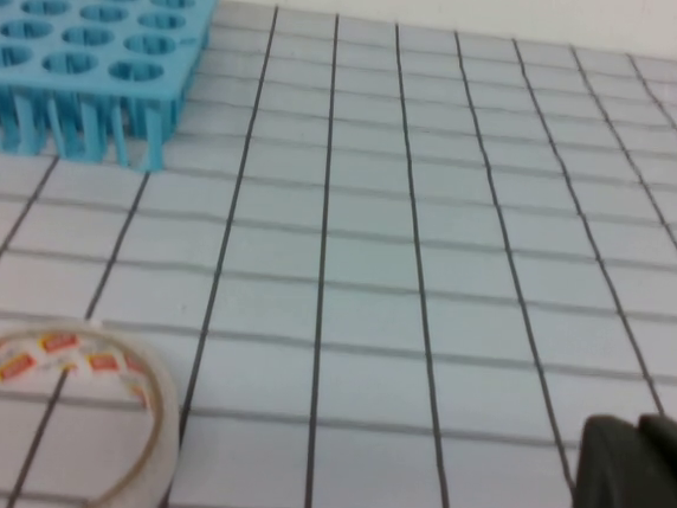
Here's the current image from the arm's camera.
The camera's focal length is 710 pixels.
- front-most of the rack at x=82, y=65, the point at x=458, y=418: the point at x=458, y=418
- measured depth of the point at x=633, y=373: 31.8 cm
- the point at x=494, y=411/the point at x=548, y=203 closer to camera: the point at x=494, y=411
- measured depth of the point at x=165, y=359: 28.8 cm
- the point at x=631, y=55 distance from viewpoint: 61.5 cm
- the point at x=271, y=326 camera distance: 31.1 cm
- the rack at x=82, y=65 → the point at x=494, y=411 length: 27.1 cm
